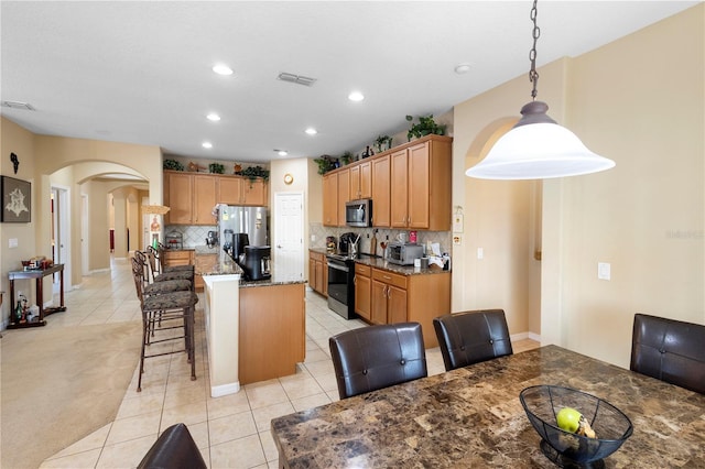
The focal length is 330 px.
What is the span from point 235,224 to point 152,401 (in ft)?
14.1

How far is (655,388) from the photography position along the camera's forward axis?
1.38 m

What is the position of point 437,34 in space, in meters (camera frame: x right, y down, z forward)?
(0.59, -1.39, 2.29)

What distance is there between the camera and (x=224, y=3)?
78.3 inches

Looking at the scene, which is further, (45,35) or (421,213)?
(421,213)

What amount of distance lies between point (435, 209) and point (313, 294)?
11.4 ft

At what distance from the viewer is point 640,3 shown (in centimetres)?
199

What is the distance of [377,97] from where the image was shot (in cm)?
347

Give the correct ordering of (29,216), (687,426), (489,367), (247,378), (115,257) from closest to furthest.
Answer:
(687,426)
(489,367)
(247,378)
(29,216)
(115,257)

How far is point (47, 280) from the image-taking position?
541cm

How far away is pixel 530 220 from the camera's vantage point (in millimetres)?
4035

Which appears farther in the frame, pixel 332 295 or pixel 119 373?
pixel 332 295

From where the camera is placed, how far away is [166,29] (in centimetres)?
226

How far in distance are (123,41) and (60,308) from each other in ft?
15.4

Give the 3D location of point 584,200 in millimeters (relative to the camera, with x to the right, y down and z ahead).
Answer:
(1842, -267, 2615)

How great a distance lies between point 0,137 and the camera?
13.6 ft

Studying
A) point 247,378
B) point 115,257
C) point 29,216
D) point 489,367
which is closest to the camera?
point 489,367

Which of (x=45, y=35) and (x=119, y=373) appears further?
(x=119, y=373)

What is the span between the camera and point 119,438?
218 cm

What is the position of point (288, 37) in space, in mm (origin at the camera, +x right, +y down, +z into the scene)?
(-463, -1412, 2363)

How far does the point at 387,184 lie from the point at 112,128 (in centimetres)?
393

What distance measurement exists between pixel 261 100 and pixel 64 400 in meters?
3.23

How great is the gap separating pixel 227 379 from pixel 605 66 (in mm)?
3849
